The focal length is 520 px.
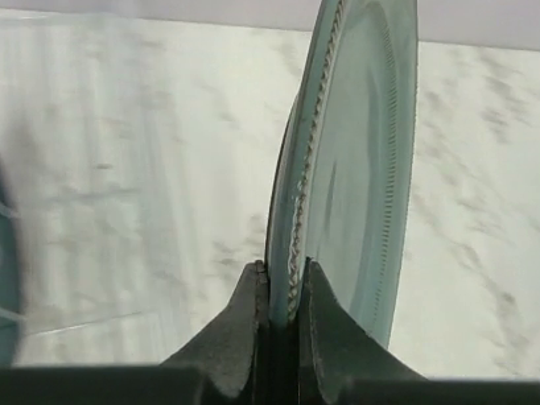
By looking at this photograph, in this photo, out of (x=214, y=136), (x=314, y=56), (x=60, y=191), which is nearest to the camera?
(x=314, y=56)

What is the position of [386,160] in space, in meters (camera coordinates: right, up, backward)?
(0.056, 0.020, -0.245)

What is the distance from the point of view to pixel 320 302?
107 mm

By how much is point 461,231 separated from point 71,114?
0.414 m

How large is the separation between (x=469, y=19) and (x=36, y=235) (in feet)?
1.687

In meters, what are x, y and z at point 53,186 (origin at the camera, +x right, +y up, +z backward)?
(-0.196, 0.014, -0.477)

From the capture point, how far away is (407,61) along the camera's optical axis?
0.235 metres

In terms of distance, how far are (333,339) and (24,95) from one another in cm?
49.5

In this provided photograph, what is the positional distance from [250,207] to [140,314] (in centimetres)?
14.2

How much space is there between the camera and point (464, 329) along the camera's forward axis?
510 millimetres

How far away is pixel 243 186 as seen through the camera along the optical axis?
1.687 ft

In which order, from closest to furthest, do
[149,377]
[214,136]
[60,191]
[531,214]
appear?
[149,377] < [60,191] < [214,136] < [531,214]

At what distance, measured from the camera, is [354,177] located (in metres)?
0.221

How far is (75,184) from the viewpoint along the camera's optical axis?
0.482 metres

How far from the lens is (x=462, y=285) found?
52.5 centimetres

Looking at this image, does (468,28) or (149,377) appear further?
(468,28)

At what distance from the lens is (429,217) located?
54.4cm

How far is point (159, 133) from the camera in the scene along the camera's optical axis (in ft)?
1.688

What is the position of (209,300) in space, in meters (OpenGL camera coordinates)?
(-0.054, -0.088, -0.471)

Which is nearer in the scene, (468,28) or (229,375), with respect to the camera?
(229,375)

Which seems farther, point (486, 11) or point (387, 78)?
point (486, 11)

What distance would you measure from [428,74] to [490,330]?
11.80 inches
